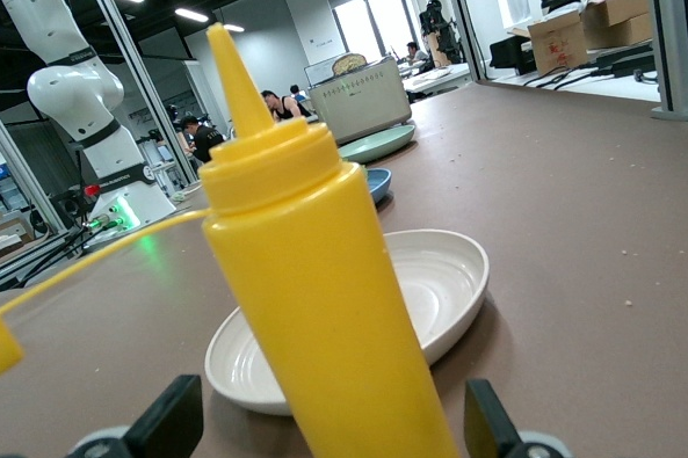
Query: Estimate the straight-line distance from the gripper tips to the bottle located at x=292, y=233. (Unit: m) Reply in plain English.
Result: The distance separating the bottle located at x=292, y=233 from the fingertips is 0.079 m.
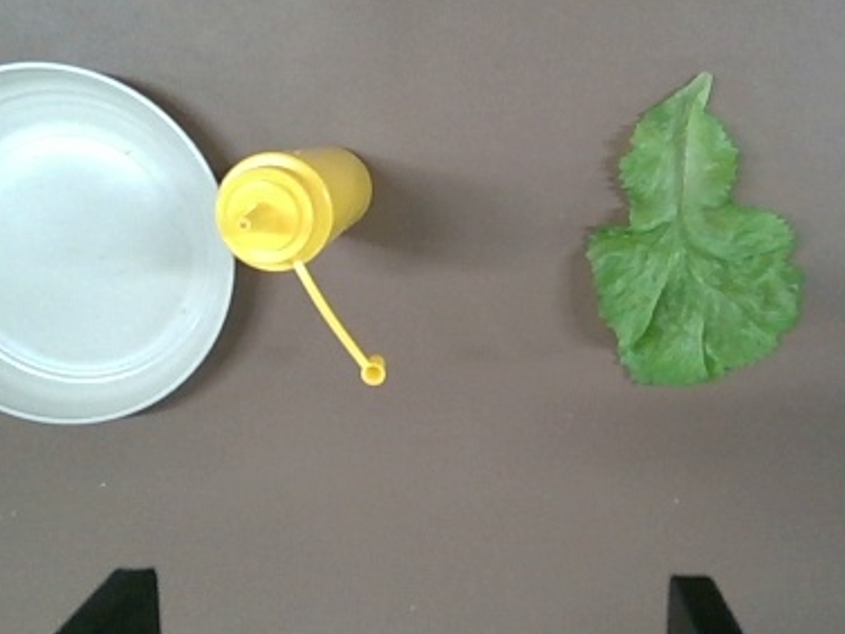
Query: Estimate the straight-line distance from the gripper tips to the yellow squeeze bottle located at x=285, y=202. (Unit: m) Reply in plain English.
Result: The distance separating the yellow squeeze bottle located at x=285, y=202 from the fingertips is 0.203 m.
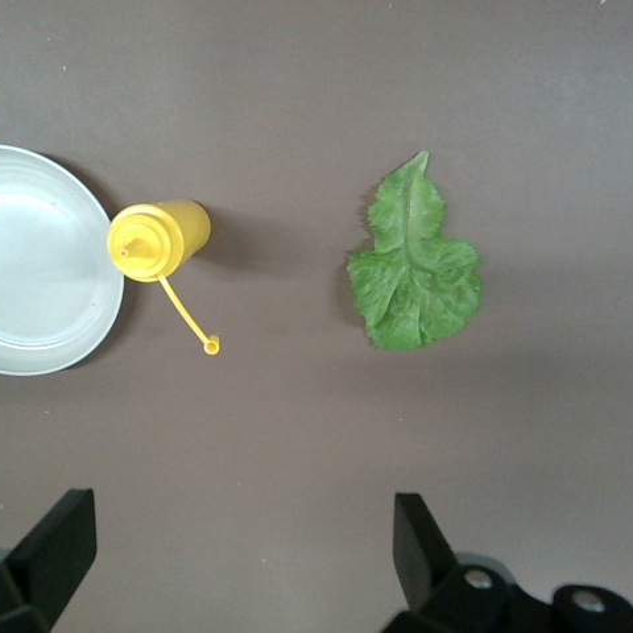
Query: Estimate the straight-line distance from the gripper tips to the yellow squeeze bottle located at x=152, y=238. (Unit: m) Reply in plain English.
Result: The distance separating the yellow squeeze bottle located at x=152, y=238 from the fingertips is 0.185 m.
